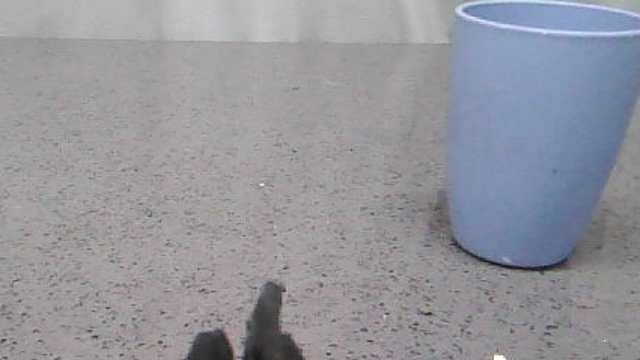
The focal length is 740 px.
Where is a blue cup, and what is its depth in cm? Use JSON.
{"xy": [547, 128], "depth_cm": 29.1}
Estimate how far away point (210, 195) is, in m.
0.399
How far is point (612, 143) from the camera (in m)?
0.299
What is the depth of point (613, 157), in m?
0.308
